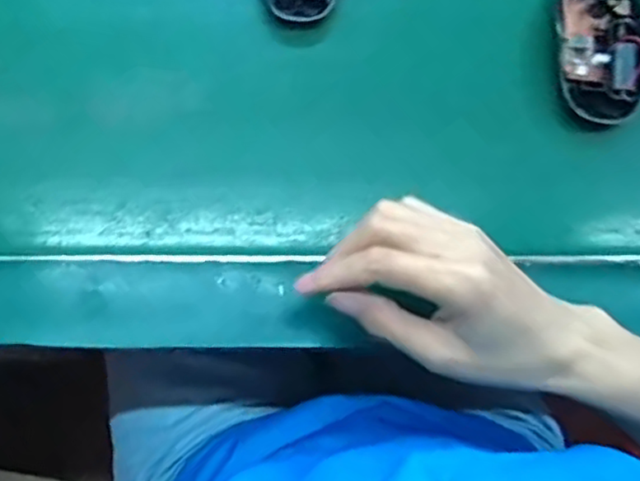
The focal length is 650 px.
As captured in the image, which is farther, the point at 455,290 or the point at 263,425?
the point at 263,425

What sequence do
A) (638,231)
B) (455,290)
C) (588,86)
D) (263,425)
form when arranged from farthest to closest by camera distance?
(638,231) → (263,425) → (588,86) → (455,290)

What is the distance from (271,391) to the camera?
546 mm

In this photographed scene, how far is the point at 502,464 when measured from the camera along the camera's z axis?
309 millimetres

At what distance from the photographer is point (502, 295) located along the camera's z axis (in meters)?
0.333

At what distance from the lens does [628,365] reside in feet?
1.192

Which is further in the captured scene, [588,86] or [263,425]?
[263,425]

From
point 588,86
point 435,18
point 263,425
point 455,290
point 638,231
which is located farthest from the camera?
point 638,231

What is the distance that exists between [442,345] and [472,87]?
1.473 feet

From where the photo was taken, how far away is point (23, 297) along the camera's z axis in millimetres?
378

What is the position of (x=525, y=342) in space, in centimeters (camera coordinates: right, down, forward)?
(9.3, 4.8, 34.1)

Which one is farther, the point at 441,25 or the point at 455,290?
the point at 441,25

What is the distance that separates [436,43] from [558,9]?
214 mm

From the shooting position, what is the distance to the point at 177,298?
40.1cm

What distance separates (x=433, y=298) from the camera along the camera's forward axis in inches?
12.99

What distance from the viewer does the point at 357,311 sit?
0.346 m

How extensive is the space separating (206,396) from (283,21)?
30.1cm

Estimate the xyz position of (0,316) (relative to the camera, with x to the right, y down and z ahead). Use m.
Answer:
(-0.193, 0.047, 0.370)

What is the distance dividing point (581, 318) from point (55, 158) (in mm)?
335

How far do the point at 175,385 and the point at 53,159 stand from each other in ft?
0.709

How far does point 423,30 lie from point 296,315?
384mm

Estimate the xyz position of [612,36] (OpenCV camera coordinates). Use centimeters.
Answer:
(18.5, -13.5, 46.9)

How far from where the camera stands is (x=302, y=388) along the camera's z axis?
552 mm
